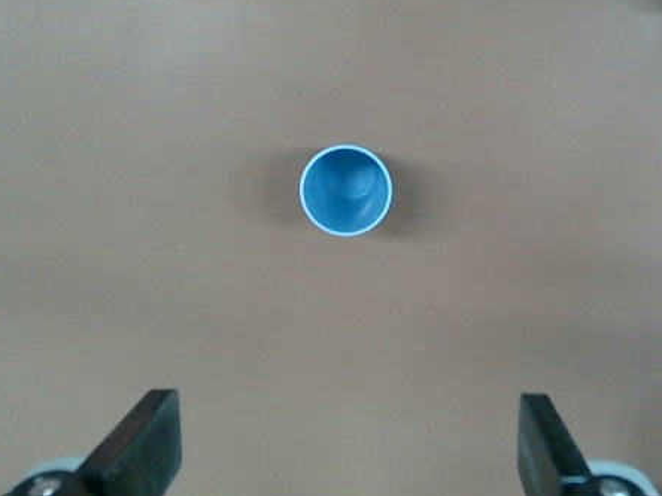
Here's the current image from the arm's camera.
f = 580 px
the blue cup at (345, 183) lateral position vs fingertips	Left 0.034 m
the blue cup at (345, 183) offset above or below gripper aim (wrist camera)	Up 0.023 m
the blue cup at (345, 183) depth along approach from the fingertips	0.442 m
